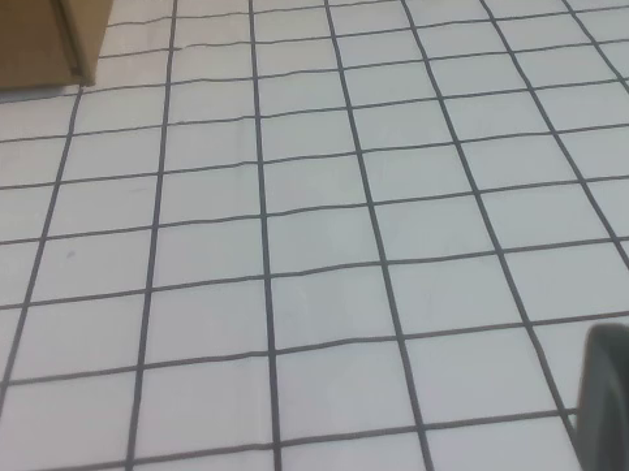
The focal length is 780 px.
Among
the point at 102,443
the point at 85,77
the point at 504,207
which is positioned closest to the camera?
the point at 102,443

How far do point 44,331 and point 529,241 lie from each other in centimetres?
19.3

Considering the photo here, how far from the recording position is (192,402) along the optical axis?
0.272m

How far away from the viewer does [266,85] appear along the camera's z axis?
42.5 centimetres

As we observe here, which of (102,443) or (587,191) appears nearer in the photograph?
(102,443)

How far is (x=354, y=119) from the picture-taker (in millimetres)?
395

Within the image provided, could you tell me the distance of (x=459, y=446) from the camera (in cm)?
25.1

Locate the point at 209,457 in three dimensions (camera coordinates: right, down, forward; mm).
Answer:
(-34, 71, 255)

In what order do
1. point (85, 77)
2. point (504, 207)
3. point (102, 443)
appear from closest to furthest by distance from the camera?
point (102, 443) → point (504, 207) → point (85, 77)

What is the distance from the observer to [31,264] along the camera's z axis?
331mm

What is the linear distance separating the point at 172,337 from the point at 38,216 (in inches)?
4.01

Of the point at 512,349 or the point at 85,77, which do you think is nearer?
the point at 512,349

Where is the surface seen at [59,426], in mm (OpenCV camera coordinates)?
(-86, 64, 269)

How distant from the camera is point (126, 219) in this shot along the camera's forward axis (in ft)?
1.142

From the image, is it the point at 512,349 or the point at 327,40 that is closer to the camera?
the point at 512,349

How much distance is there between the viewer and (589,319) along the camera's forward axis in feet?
0.939

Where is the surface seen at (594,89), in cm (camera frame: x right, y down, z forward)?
(14.3, -7.5, 40.1)

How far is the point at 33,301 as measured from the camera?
315 mm

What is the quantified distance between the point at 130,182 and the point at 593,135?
0.716ft

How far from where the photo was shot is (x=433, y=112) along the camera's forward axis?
1.296 ft

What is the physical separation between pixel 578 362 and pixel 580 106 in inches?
6.53

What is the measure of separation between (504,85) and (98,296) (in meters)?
0.232

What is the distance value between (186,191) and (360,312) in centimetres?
11.0
